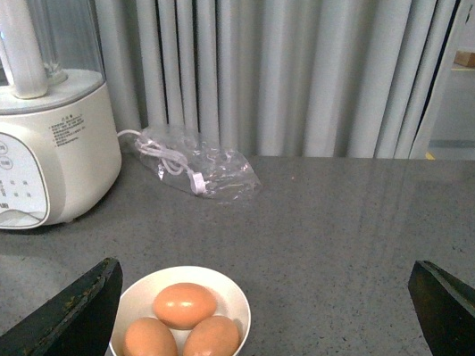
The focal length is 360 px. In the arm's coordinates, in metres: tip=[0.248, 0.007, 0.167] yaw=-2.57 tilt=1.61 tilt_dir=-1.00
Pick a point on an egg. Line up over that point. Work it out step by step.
Egg: pixel (150, 345)
Going straight down, the gripper lands: below the picture
Offset right in the picture: about -0.076 m
Offset up in the picture: about 0.111 m
Picture right, in the arm's axes = (cos(yaw), sin(yaw)) = (cos(-2.57), sin(-2.57)) = (-0.841, -0.541)
Picture up, in the arm's axes = (-sin(yaw), cos(yaw)) = (0.541, -0.841)
Move = offset right * picture right + offset up * picture up = -0.076 * (-0.841, -0.541) + 0.111 * (0.541, -0.841) = (0.124, -0.052) m
Target = tip + move = (0.248, 0.007) + (0.124, -0.052) = (0.372, -0.045) m
Length of the move = sqrt(0.124^2 + (-0.052)^2) = 0.134 m
Lined up before moving (within 0.02 m)? 0.134 >= 0.02, so no
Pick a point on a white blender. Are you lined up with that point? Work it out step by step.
White blender: pixel (32, 156)
Going straight down, the gripper lands: below the picture
Offset right in the picture: about -0.232 m
Offset up in the picture: about 0.283 m
Picture right, in the arm's axes = (cos(yaw), sin(yaw)) = (cos(-2.57), sin(-2.57)) = (-0.841, -0.541)
Picture up, in the arm's axes = (-sin(yaw), cos(yaw)) = (0.541, -0.841)
Move = offset right * picture right + offset up * picture up = -0.232 * (-0.841, -0.541) + 0.283 * (0.541, -0.841) = (0.348, -0.112) m
Target = tip + move = (0.248, 0.007) + (0.348, -0.112) = (0.596, -0.105) m
Length of the move = sqrt(0.348^2 + (-0.112)^2) = 0.366 m
Lined up (within 0.02 m)? 0.366 >= 0.02, so no
